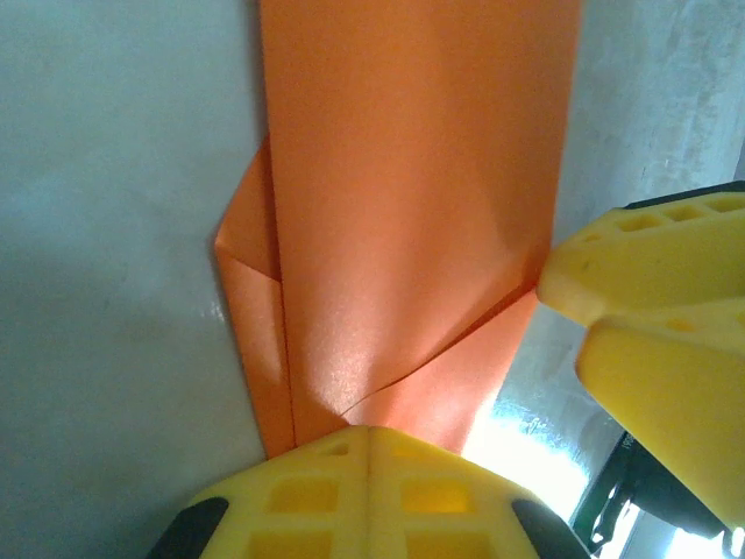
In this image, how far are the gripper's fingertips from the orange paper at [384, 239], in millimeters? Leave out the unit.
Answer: 44
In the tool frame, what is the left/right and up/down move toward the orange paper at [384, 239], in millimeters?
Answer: right: 3 / up: 43
